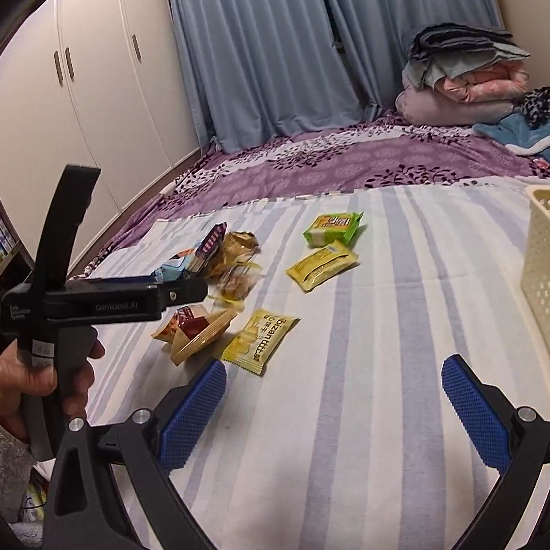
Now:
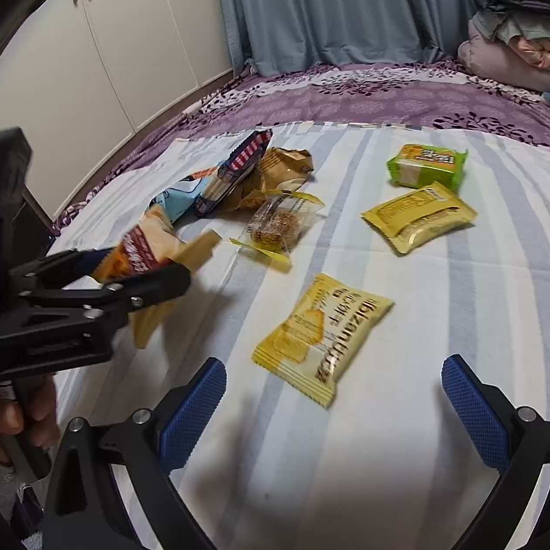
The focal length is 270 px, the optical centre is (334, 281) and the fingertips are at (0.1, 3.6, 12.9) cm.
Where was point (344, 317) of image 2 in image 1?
[268, 327]
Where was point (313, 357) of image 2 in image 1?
[252, 349]
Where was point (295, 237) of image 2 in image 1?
[245, 290]
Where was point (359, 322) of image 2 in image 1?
[276, 329]
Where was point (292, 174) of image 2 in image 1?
[245, 249]
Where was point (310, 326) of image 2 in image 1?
[251, 334]
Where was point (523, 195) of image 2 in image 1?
[407, 232]
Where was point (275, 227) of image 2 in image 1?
[232, 285]
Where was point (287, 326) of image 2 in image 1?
[239, 336]
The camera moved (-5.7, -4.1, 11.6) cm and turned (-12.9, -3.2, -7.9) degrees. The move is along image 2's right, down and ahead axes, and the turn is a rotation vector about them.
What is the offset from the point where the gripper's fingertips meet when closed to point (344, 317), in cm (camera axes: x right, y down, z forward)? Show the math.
Same point in image 1: (268, 327)
Lens distortion: small
With the camera's turn undone = (268, 327) rotated by (12.9, 3.2, 7.9) degrees = (283, 257)
Parallax in x = 283 − 344 = -61 px
Pixels from centre = 283 − 334 = -51 px
Depth = (focal length × move right − pixels from centre × move ahead) / parallax = (270 × (-5.7) − (-51) × 11.6) / (-61) = (-1539 − (-591.6)) / (-61) = -947.4 / (-61) = 15.5 cm
Right of the camera = (x − centre x) × depth / focal length = (344 − 334) × 15.5 / 270 = 0.6 cm
Down from the camera = (y − centre y) × depth / focal length = (317 − 281) × 15.5 / 270 = 2.1 cm
From the fingertips = (right, down, depth) − fingertips = (0.6, 2.1, 15.5) − (0.1, 3.6, 12.9) = (0.5, -1.5, 2.6) cm
Between the fingers? no
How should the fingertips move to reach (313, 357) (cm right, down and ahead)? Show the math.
Same point in image 1: (252, 349)
Lens distortion: small
With the camera's turn undone = (252, 349) rotated by (12.9, 3.2, 7.9) degrees = (266, 276)
Parallax in y = 276 − 357 = -81 px
Pixels from centre = 276 − 281 = -5 px
Depth = (focal length × move down − pixels from centre × move ahead) / parallax = (270 × (-4.1) − (-5) × 11.6) / (-81) = (-1107 − (-58)) / (-81) = -1049 / (-81) = 13.0 cm
Right of the camera = (x − centre x) × depth / focal length = (313 − 334) × 13.0 / 270 = -1.0 cm
Down from the camera = (y − centre y) × depth / focal length = (357 − 281) × 13.0 / 270 = 3.7 cm
From the fingertips = (right, down, depth) − fingertips = (-1.0, 3.7, 13.0) − (0.1, 3.6, 12.9) = (-1.1, 0.1, 0.1) cm
Between the fingers? yes
